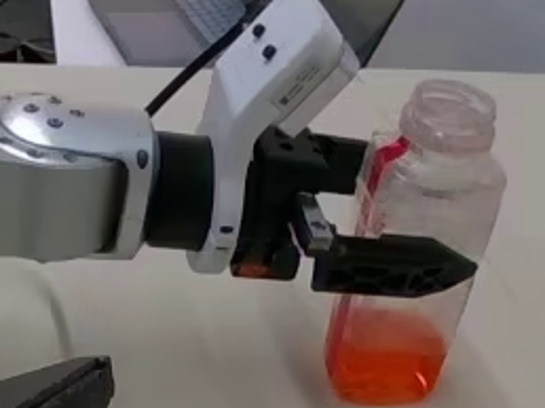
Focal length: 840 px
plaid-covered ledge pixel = Can't see any plaid-covered ledge.
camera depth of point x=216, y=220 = 35.2 cm.
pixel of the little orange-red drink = x=383, y=371
